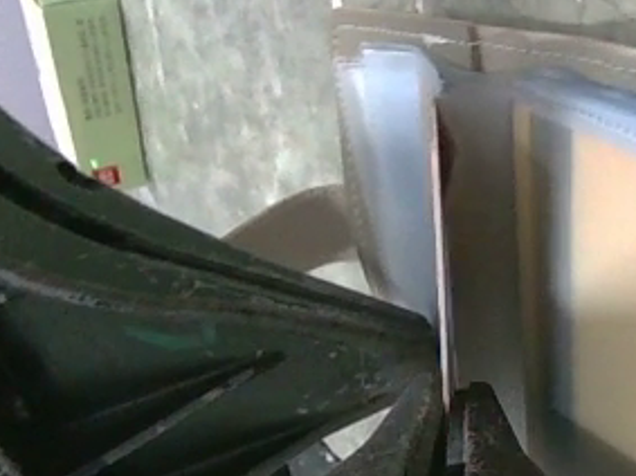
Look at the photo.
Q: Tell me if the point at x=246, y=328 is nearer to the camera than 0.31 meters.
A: yep
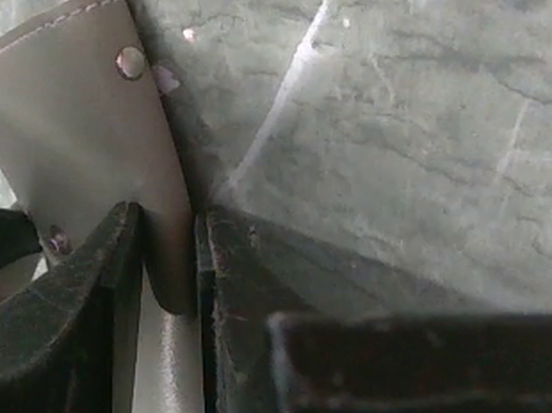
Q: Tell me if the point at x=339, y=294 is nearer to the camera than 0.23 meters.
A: yep
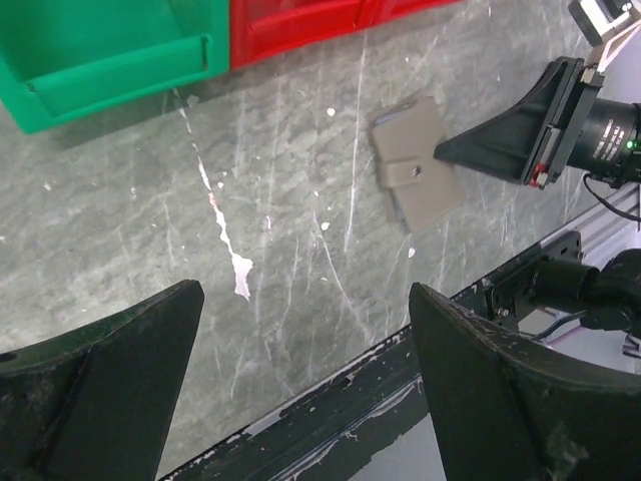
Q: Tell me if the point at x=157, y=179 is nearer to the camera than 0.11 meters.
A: nope
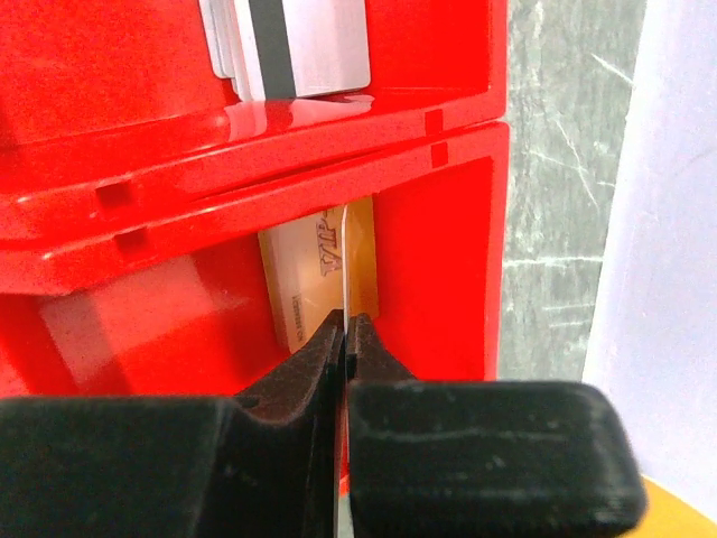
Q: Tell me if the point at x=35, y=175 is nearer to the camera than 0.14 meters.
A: yep
